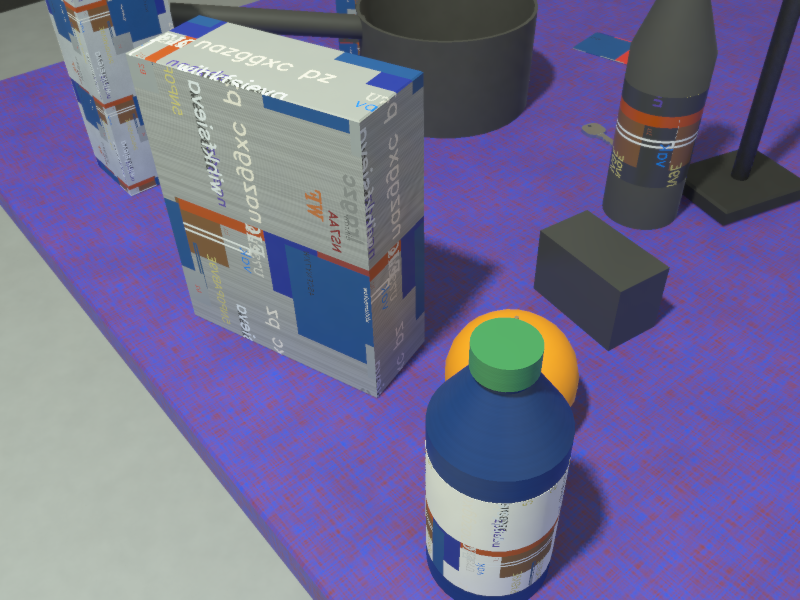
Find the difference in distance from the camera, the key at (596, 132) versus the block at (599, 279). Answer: 228 mm
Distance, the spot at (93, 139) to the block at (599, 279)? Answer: 456 mm
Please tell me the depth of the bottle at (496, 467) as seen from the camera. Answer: 326 mm
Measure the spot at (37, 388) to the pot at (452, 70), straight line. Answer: 1244 mm
